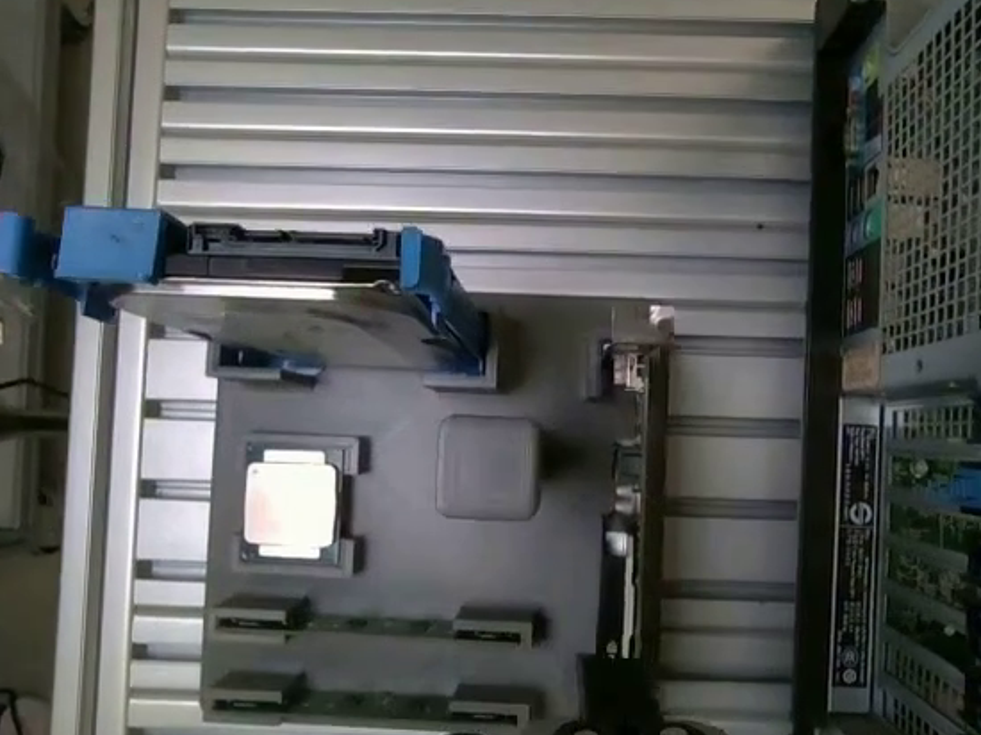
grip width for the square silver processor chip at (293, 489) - 4 cm
